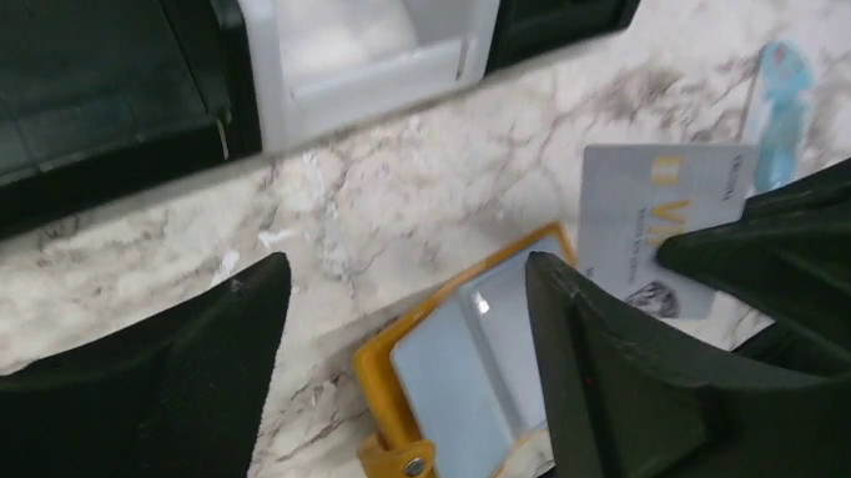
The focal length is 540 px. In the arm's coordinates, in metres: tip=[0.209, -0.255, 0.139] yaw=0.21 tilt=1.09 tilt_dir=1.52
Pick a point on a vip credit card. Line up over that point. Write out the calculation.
Vip credit card: at (661, 190)
Spot straight below the gripper: (297, 271)
Error right in the picture ≈ 0.088 m
Error up in the picture ≈ 0.026 m
Picture right, in the arm's axes = (cos(yaw), sin(yaw)) = (cos(0.21), sin(0.21)) = (0.978, 0.208)
Picture up, in the arm's axes = (-sin(yaw), cos(yaw)) = (-0.208, 0.978)
Move = error right × picture right + error up × picture up = 0.088 × (0.978, 0.208) + 0.026 × (-0.208, 0.978) = (0.081, 0.044) m
New position = tip + move = (0.209, -0.255) + (0.081, 0.044) = (0.290, -0.211) m
Length of the move = √(0.081² + 0.044²) = 0.092 m
Lined up before moving (within 0.02 m)? 0.092 ≥ 0.02, so no
